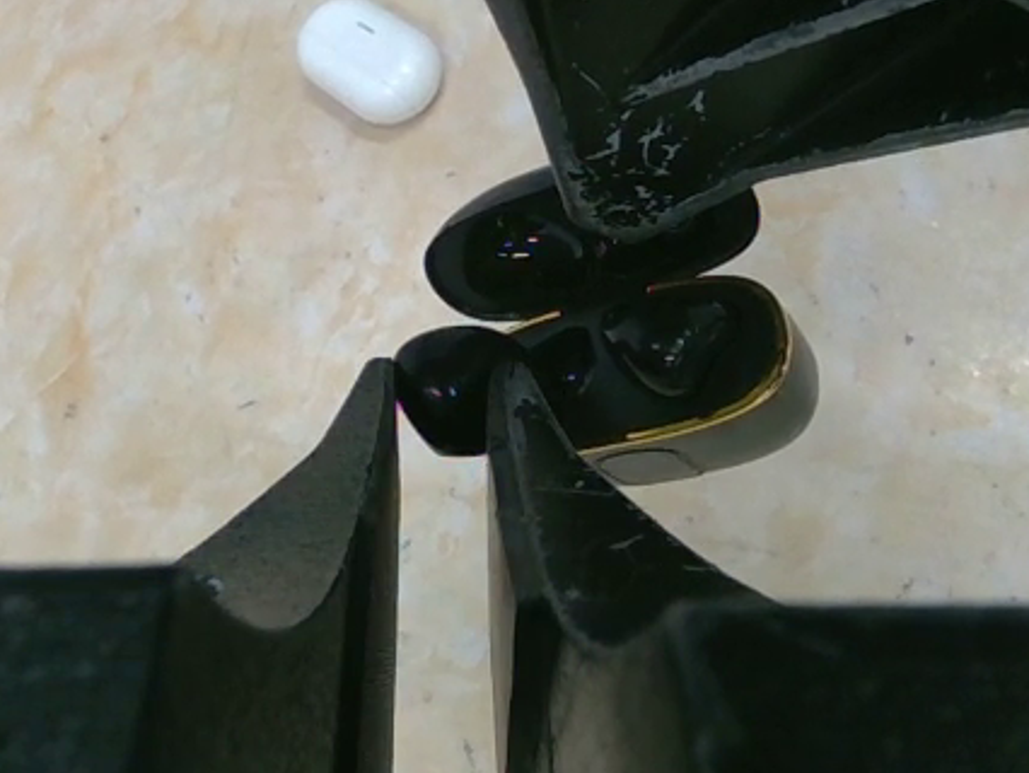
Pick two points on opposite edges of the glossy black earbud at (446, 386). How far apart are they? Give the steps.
Physical size: about 1.7 cm
Edge pixels: (425, 439), (470, 327)
Apparent size = sqrt((470 - 425)^2 + (439 - 327)^2) = 121 px
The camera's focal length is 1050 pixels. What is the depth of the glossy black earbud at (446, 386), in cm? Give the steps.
Distance = focal length * physical size / apparent size = 1050 * 1.7 / 121 = 14.8 cm
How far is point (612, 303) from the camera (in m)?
0.151
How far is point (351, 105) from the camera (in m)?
0.398
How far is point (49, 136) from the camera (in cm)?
48.4
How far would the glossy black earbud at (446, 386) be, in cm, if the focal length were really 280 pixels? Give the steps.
Distance = focal length * physical size / apparent size = 280 * 1.7 / 121 = 3.9 cm
